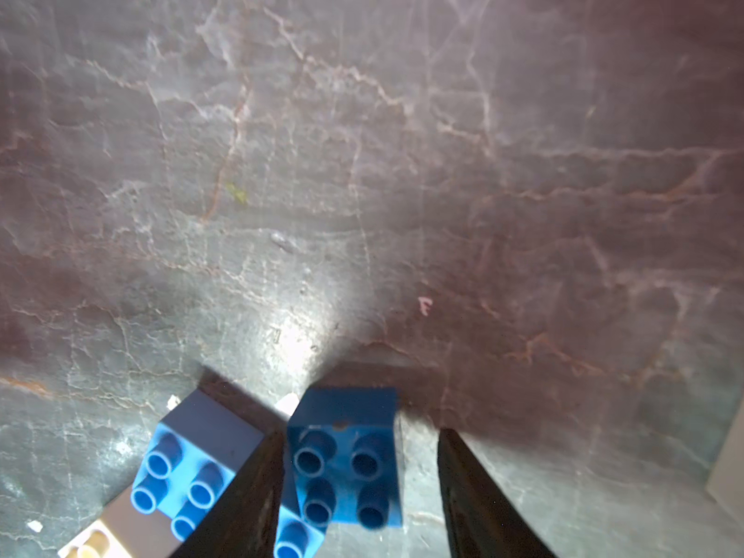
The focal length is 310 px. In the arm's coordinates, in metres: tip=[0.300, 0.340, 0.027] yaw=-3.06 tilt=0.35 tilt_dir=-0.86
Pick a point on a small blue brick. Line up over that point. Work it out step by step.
Small blue brick: pixel (345, 460)
Where the gripper would land: (358, 452)
Error right in the picture ≈ -0.003 m
Error up in the picture ≈ 0.001 m
Picture right, in the arm's axes = (cos(yaw), sin(yaw)) = (cos(-3.06), sin(-3.06)) = (-0.997, -0.082)
Picture up, in the arm's axes = (-sin(yaw), cos(yaw)) = (0.082, -0.997)
Move = error right × picture right + error up × picture up = -0.003 × (-0.997, -0.082) + 0.001 × (0.082, -0.997) = (0.003, -0.001) m
Target = tip + move = (0.300, 0.340) + (0.003, -0.001) = (0.303, 0.339) m
Length of the move = √(0.003² + (-0.001)²) = 0.003 m
Lined up to begin with (within 0.02 m)? 0.003 < 0.02, so yes
